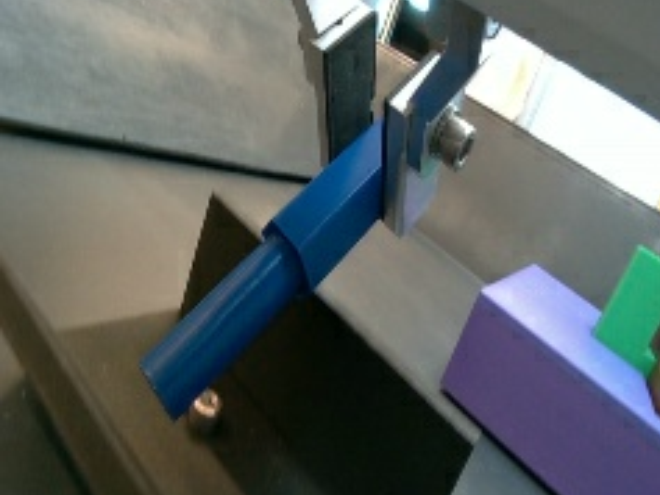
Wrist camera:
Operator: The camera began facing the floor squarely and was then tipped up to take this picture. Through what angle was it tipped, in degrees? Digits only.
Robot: 74
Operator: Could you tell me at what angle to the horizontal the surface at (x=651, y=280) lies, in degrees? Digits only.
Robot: 90
